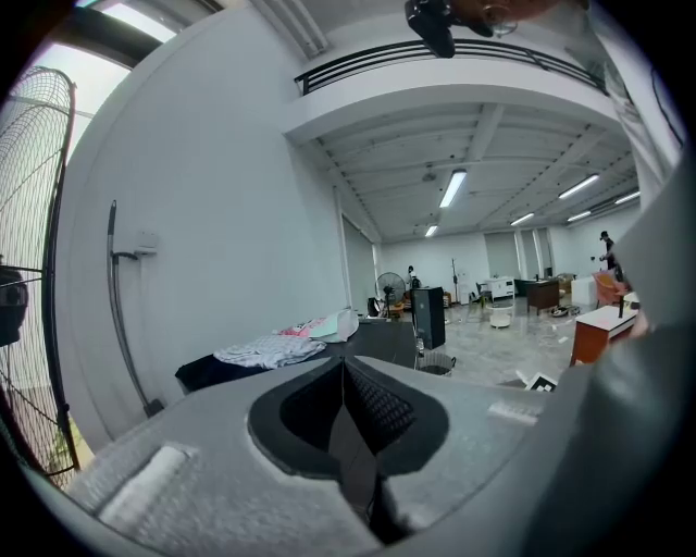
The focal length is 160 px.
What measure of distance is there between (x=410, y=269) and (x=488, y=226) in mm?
3272

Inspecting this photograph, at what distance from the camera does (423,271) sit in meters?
4.837

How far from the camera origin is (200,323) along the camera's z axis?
53.2cm

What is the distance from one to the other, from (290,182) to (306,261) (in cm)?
68.4

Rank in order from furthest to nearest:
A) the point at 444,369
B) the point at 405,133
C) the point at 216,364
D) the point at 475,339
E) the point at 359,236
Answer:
the point at 359,236
the point at 475,339
the point at 405,133
the point at 444,369
the point at 216,364

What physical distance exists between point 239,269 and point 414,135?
2.189 meters

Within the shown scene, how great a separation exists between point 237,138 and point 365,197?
8.397 feet

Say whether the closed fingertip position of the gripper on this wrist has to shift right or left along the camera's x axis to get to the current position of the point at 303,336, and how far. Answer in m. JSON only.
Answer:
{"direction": "left", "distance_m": 0.133}

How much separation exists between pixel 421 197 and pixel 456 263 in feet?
9.469

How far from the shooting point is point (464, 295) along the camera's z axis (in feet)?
15.182

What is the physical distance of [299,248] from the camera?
1270 mm

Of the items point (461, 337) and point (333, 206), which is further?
point (461, 337)

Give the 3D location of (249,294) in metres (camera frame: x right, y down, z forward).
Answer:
(-0.498, 0.095, 0.796)

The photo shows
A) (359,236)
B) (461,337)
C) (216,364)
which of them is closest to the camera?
(216,364)

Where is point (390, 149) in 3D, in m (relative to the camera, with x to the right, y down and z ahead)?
(0.591, -1.595, 1.715)

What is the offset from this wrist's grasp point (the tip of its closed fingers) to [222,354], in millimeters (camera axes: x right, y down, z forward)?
(-332, 155, 246)

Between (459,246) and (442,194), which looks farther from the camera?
(459,246)

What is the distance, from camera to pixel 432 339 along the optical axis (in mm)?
2498

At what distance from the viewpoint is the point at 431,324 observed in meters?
2.504

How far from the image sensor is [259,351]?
13.62 inches

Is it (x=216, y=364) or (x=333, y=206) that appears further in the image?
(x=333, y=206)

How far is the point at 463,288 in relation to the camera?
4.628 m

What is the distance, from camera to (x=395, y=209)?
3.499m

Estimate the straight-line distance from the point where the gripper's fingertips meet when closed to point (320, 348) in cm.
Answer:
35.5

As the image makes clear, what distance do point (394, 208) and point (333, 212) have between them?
203.1 centimetres

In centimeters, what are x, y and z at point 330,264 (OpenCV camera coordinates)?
(-15.2, -12.7, 178.9)

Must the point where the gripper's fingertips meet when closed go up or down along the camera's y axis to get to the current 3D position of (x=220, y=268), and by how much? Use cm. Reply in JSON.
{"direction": "up", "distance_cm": 9.1}
